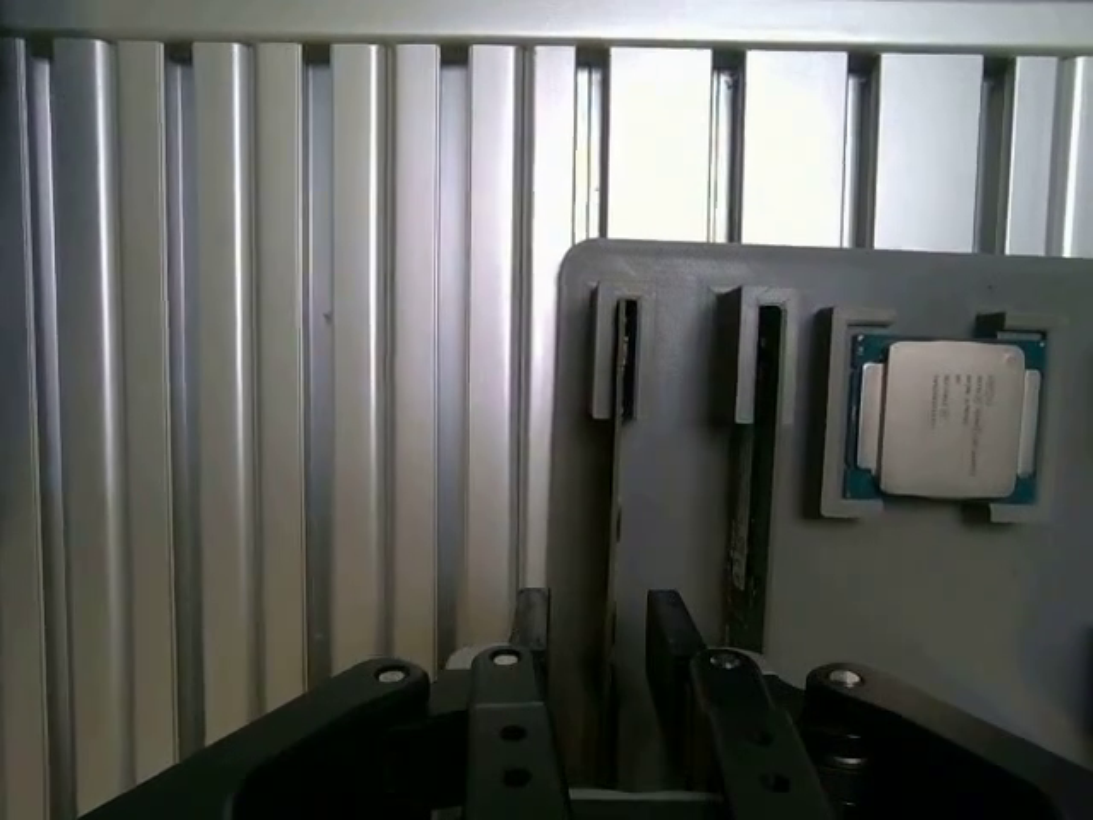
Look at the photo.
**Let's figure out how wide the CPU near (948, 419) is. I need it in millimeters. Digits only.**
51

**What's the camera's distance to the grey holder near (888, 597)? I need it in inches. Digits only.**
7.7

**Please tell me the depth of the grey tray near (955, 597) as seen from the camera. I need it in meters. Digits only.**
0.197

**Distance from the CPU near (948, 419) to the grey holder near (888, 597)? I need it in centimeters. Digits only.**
5.6

